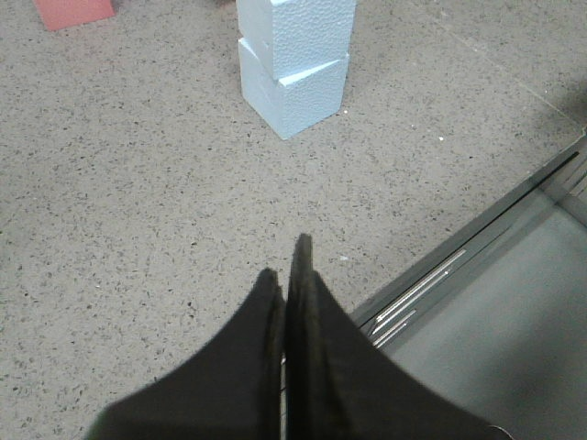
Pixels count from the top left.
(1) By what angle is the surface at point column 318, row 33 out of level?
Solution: about 88 degrees
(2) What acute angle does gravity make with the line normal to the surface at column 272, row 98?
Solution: about 90 degrees
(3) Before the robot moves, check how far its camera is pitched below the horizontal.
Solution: about 59 degrees
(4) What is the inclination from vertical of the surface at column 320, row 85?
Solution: about 1 degree
